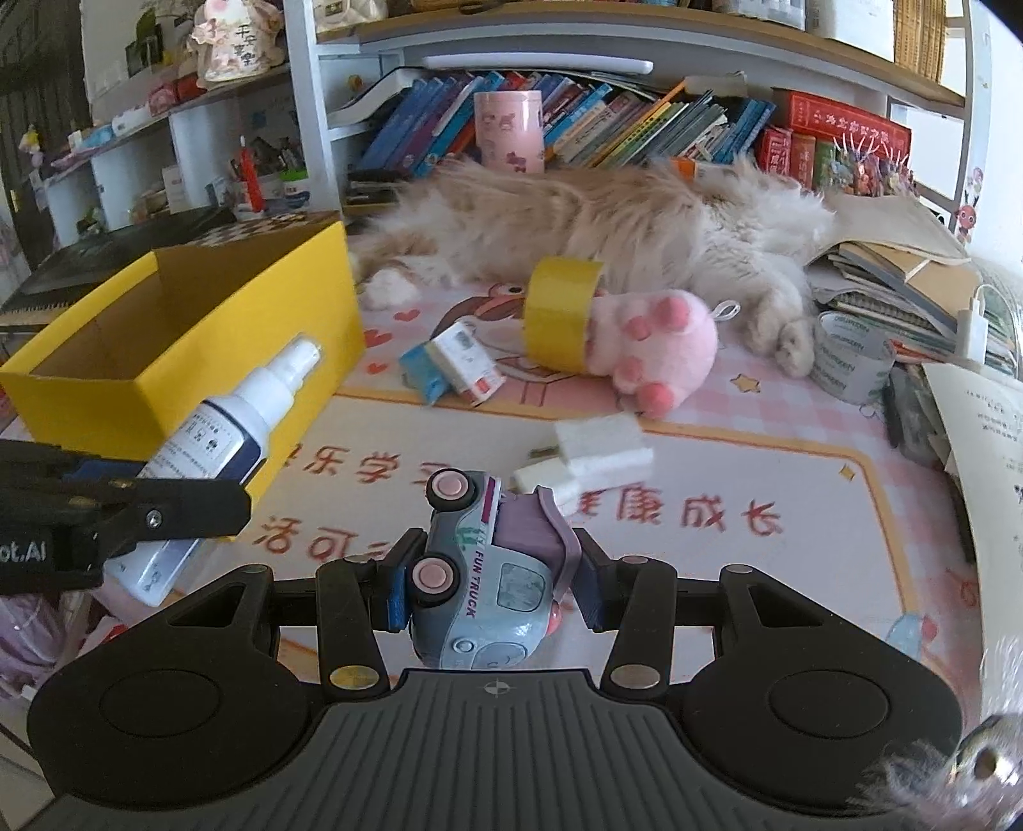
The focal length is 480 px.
<question>If you flipped this picture across its horizontal axis, on which side of the yellow tape roll would the furry animal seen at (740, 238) be: right or left?
1. right
2. left</question>
<answer>1. right</answer>
<question>Is it false or true that the furry animal lies on the side of the yellow tape roll opposite the left?
1. false
2. true</question>
<answer>2. true</answer>
